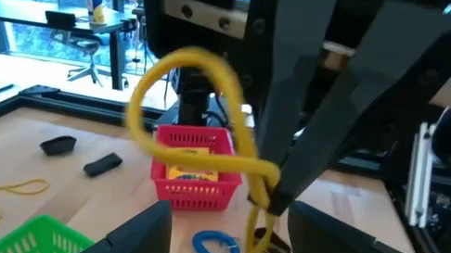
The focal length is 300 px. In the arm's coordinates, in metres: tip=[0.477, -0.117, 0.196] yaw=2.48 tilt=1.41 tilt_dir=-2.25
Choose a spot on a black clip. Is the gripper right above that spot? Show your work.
Black clip: at (277, 250)
Going straight down, the gripper lands at: (229, 214)
Error right in the image ≈ 0.098 m
Error up in the image ≈ 0.162 m (measured parallel to the ground, though from here the point appears below the landing spot)
Image right, in the arm's axes = (cos(yaw), sin(yaw)) = (cos(2.48), sin(2.48)) = (-0.789, 0.614)
Image up, in the arm's axes = (-sin(yaw), cos(yaw)) = (-0.614, -0.789)
Move = error right × image right + error up × image up = 0.098 × (-0.789, 0.614) + 0.162 × (-0.614, -0.789) = (-0.177, -0.068) m
Target = tip + move = (0.477, -0.117) + (-0.177, -0.068) = (0.300, -0.185) m
Distance to move = √((-0.177)² + (-0.068)²) = 0.190 m
Lined up (within 0.02 m)? 0.190 ≥ 0.02, so no
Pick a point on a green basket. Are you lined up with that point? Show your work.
Green basket: at (43, 243)
Going straight down, the gripper lands at: (229, 214)
Error right in the image ≈ -0.148 m
Error up in the image ≈ 0.130 m (measured parallel to the ground, though from here the point appears below the landing spot)
Image right, in the arm's axes = (cos(yaw), sin(yaw)) = (cos(2.48), sin(2.48)) = (-0.789, 0.614)
Image up, in the arm's axes = (-sin(yaw), cos(yaw)) = (-0.614, -0.789)
Move = error right × image right + error up × image up = -0.148 × (-0.789, 0.614) + 0.130 × (-0.614, -0.789) = (0.037, -0.193) m
Target = tip + move = (0.477, -0.117) + (0.037, -0.193) = (0.514, -0.310) m
Distance to move = √(0.037² + (-0.193)²) = 0.197 m
Lined up (within 0.02 m)? 0.197 ≥ 0.02, so no
